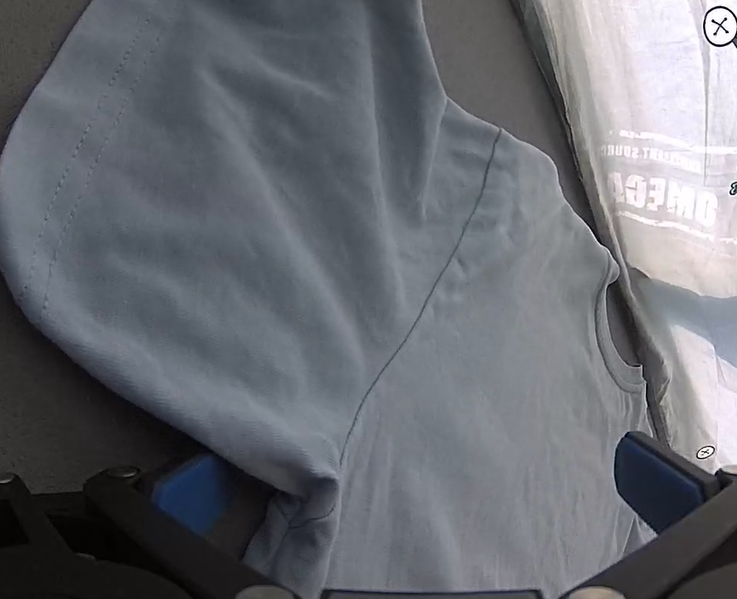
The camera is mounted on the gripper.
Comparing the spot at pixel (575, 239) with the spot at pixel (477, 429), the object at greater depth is the spot at pixel (575, 239).
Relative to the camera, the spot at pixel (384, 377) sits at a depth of 0.212 m.
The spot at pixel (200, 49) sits 0.151 m from the camera.
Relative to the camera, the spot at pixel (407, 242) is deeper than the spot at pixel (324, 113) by 0.058 m.
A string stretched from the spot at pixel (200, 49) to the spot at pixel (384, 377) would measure 0.133 m.
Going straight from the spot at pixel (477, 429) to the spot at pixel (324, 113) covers 0.168 m.
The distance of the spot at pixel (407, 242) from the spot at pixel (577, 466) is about 0.245 m.
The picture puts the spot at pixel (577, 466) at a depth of 0.372 m.
